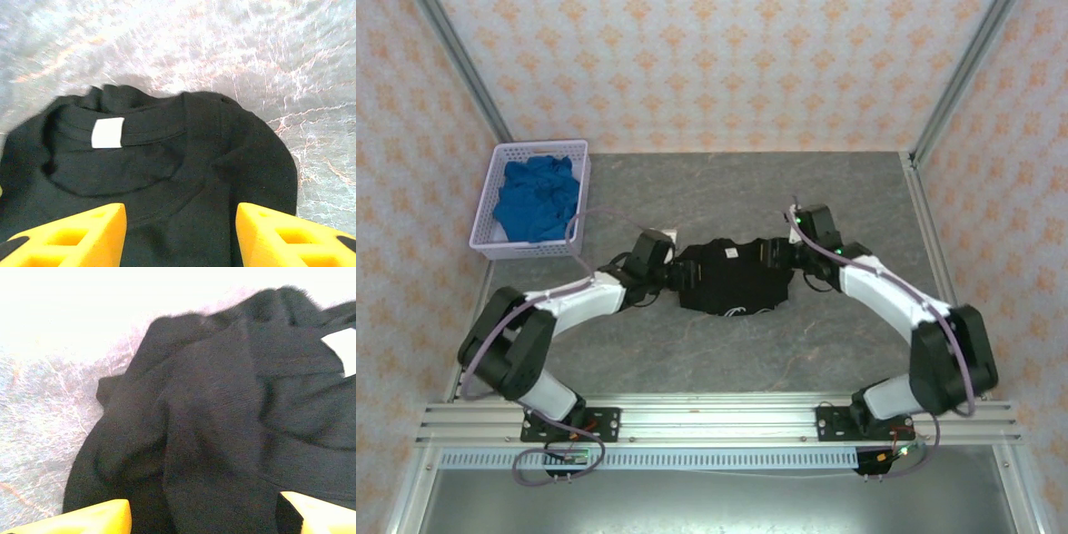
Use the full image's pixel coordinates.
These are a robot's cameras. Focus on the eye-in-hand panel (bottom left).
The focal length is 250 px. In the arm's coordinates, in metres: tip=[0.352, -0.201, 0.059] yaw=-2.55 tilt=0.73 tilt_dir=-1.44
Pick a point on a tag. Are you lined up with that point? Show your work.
Tag: pixel (350, 351)
Going straight down, the gripper lands at: (189, 500)
Gap right in the image ~ 0.095 m
Gap up in the image ~ 0.078 m
Image right, in the arm's axes = (cos(yaw), sin(yaw)) = (cos(-2.55), sin(-2.55)) = (-0.830, -0.558)
Image up, in the arm's axes = (-sin(yaw), cos(yaw)) = (0.558, -0.830)
Move = gap right * image right + gap up * image up = 0.095 * (-0.830, -0.558) + 0.078 * (0.558, -0.830) = (-0.035, -0.118) m
Goal = tip + move = (0.352, -0.201) + (-0.035, -0.118) = (0.317, -0.319) m
Length of the move = sqrt((-0.035)**2 + (-0.118)**2) = 0.123 m
Lined up (within 0.02 m)? 0.123 >= 0.02, so no
